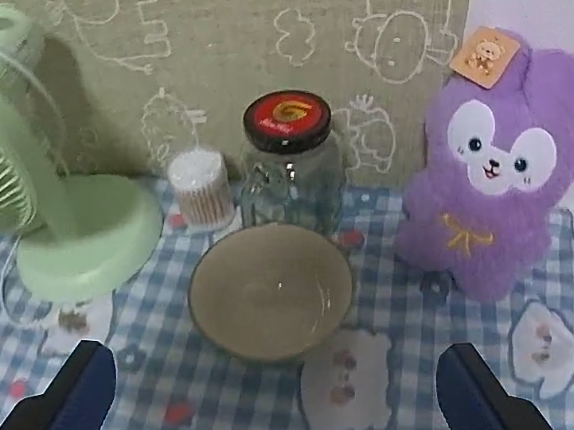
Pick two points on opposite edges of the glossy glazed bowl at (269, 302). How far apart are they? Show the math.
Actual size: about 12.6 cm
Edge pixels: (189, 292), (353, 292)
Size in pixels = 353 - 189 = 164 px
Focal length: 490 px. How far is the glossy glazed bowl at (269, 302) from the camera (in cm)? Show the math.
Distance from the camera = focal length * actual size / size in pixels = 490 * 12.6 / 164 = 37.6 cm
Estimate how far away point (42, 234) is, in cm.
49.7
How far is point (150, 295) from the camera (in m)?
0.459
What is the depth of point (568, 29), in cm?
33.8
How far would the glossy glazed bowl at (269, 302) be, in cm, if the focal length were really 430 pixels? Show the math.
Distance from the camera = focal length * actual size / size in pixels = 430 * 12.6 / 164 = 33.0 cm
